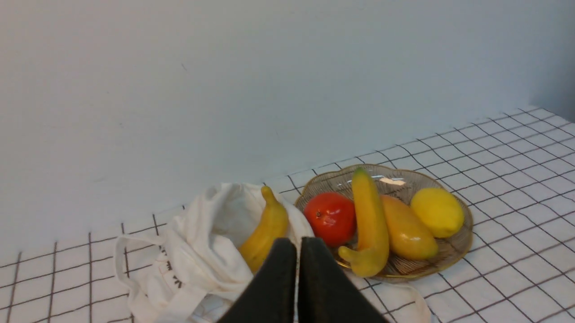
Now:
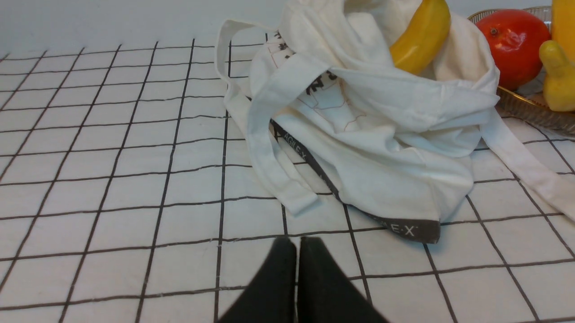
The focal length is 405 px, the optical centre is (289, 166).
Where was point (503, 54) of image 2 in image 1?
[327, 228]
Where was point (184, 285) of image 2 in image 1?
out of view
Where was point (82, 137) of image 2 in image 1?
out of view
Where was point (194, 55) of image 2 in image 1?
[92, 252]
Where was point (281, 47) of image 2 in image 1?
[169, 266]
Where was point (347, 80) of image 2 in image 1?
[222, 296]
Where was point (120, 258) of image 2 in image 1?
out of view
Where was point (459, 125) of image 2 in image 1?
hidden
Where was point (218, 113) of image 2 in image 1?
[124, 314]
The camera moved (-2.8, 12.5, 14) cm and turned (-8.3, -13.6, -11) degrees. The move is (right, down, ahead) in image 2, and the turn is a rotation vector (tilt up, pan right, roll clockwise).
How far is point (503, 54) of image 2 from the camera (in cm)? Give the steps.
Match in image 1: (327, 228)
Lens distortion: small
With the camera's turn undone = (327, 228) rotated by (8.3, 13.6, 11) degrees = (419, 186)
Disparity in y = 186 - 54 = 132 px
Pixels from centre = 186 - 166 = 20 px
Depth = (focal length × move down - pixels from centre × move ahead) / disparity = (405 × 12.5 - 20 × 14) / 132 = (5062.5 - 280) / 132 = 4782.5 / 132 = 36.2 cm
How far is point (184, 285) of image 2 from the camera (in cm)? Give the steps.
Match in image 1: out of view, so can't triangulate
Estimated depth ≈ 25.8 cm
